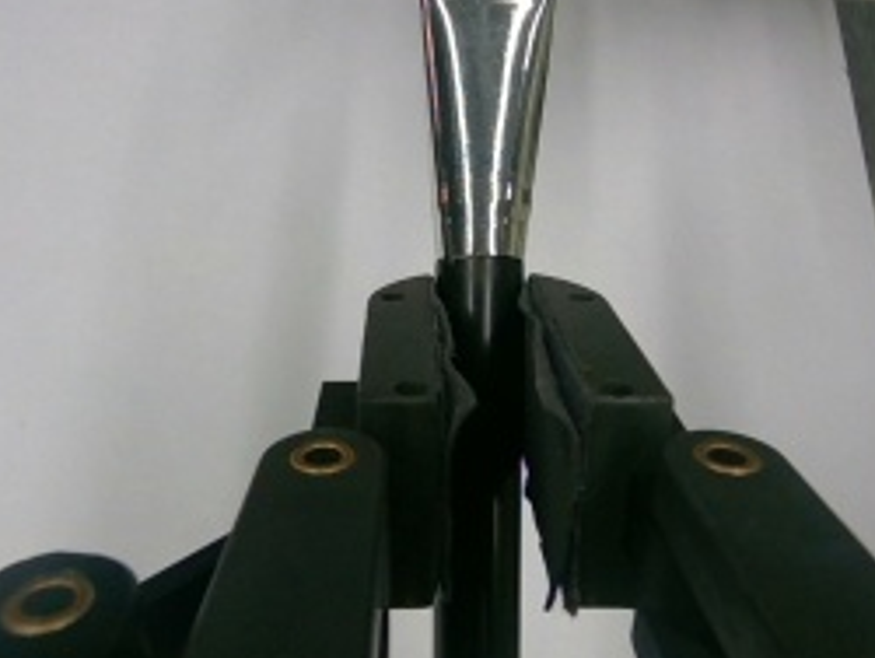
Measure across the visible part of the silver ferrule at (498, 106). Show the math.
Real span ≈ 1.3 cm
Edge pixels: (432, 106), (540, 106)
Span in the image = 540 − 432 = 108 px
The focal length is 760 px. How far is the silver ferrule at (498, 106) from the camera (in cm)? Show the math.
Depth = focal length × real span / span in the image = 760 × 1.3 / 108 = 9.1 cm
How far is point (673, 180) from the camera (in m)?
0.27
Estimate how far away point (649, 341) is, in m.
0.24
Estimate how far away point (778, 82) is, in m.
0.28
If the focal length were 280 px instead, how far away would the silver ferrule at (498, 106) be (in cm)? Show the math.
Depth = focal length × real span / span in the image = 280 × 1.3 / 108 = 3.4 cm
